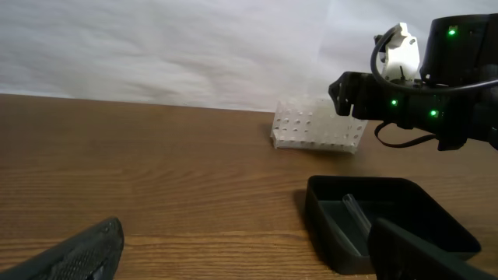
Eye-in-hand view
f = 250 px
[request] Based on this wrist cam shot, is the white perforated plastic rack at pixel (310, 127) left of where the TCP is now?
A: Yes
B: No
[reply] B
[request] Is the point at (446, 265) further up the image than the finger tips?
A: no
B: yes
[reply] A
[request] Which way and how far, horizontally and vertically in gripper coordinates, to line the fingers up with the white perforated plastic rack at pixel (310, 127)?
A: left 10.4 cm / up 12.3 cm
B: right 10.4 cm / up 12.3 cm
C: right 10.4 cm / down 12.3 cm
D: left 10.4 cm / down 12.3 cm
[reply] C
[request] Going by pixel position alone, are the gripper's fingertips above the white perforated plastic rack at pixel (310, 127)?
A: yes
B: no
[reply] B
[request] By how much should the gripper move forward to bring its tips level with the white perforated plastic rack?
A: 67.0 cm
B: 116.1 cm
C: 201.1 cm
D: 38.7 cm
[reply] D
